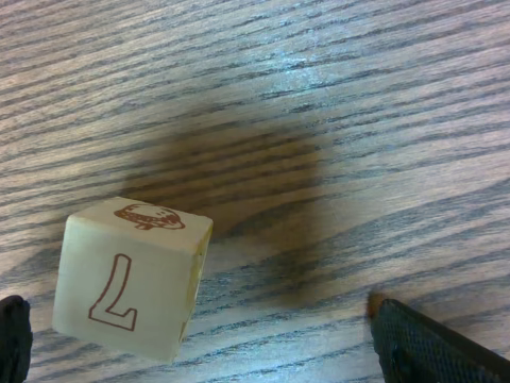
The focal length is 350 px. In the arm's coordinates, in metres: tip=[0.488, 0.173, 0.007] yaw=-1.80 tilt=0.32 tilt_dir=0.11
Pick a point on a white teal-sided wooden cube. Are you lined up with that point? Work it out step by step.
White teal-sided wooden cube: at (135, 243)
Going straight down, the gripper lands at: (213, 298)
Offset right in the picture ≈ -0.014 m
Offset up in the picture ≈ 0.025 m
Picture right, in the arm's axes = (cos(yaw), sin(yaw)) = (cos(-1.80), sin(-1.80)) = (-0.227, -0.974)
Picture up, in the arm's axes = (-sin(yaw), cos(yaw)) = (0.974, -0.227)
Move = offset right · picture right + offset up · picture up = -0.014 · (-0.227, -0.974) + 0.025 · (0.974, -0.227) = (0.028, 0.008) m
New position = tip + move = (0.488, 0.173) + (0.028, 0.008) = (0.516, 0.181) m
Distance to move = √(0.028² + 0.008²) = 0.029 m
Lined up (within 0.02 m)? 0.029 ≥ 0.02, so no
